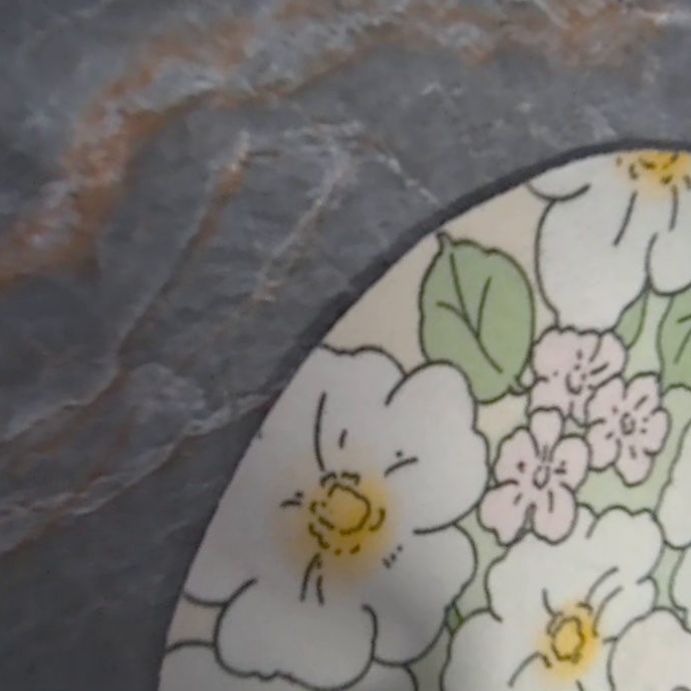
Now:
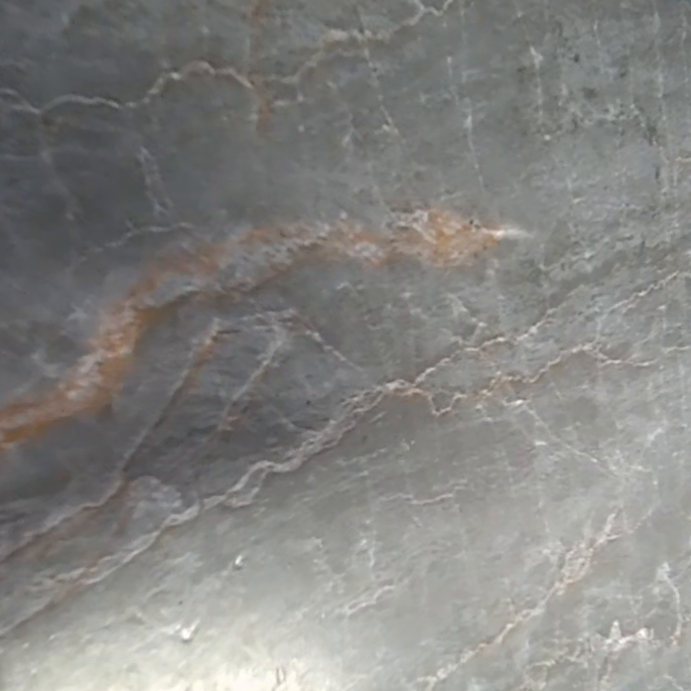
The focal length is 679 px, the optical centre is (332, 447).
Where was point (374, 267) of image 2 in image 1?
[477, 62]
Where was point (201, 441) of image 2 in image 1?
[231, 315]
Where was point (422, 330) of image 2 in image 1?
[549, 161]
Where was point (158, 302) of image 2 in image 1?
[157, 105]
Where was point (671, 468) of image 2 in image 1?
out of view
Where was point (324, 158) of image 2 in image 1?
out of view
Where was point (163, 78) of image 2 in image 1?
out of view
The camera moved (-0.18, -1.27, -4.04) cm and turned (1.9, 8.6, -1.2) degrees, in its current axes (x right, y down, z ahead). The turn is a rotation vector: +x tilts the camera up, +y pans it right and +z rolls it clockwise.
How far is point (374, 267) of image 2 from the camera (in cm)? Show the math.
In image 1: (477, 62)
Lens distortion: small, but non-square pixels can throw off triangulation
Estimated depth ≈ 14.1 cm
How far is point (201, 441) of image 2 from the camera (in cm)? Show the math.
In image 1: (231, 315)
Lens distortion: small, but non-square pixels can throw off triangulation
Estimated depth ≈ 12.8 cm
